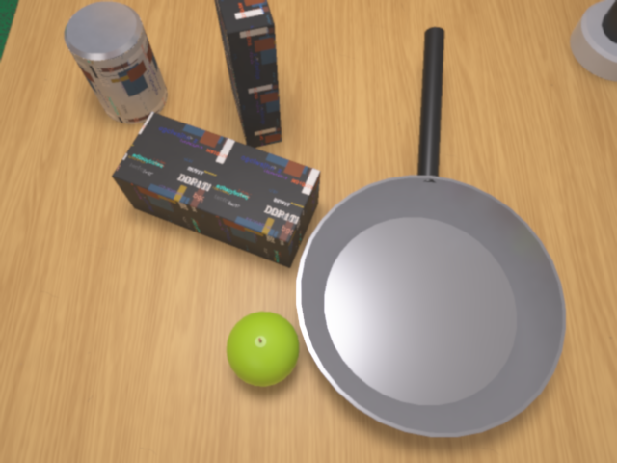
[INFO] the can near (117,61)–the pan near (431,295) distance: 38 cm
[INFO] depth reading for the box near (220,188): 46 cm
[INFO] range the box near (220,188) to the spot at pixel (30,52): 34 cm
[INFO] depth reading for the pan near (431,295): 49 cm
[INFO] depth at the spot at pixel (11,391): 45 cm
